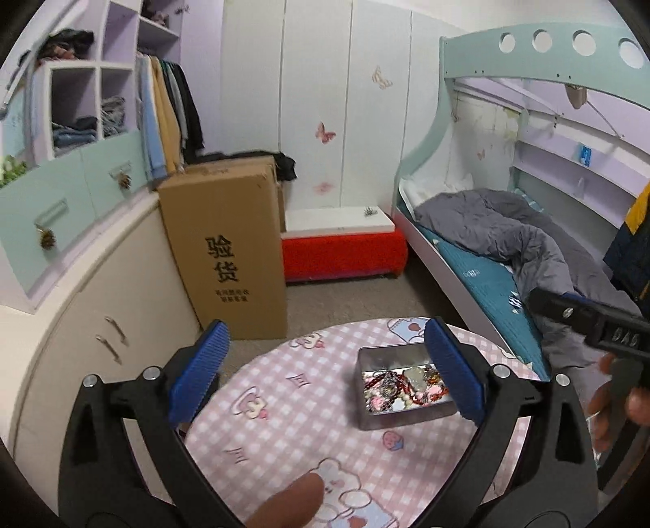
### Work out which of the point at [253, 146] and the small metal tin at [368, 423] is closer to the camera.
The small metal tin at [368, 423]

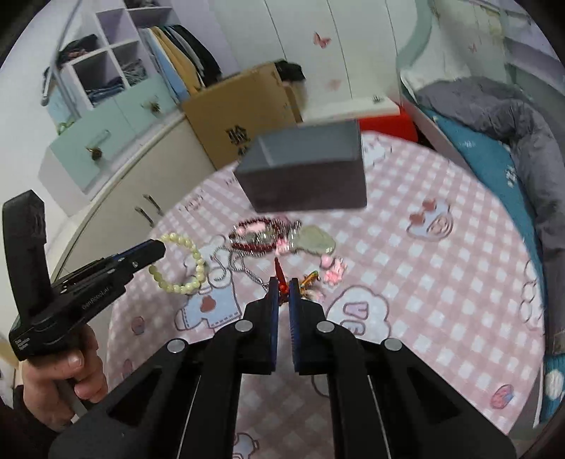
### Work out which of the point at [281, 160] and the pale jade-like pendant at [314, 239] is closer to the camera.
The pale jade-like pendant at [314, 239]

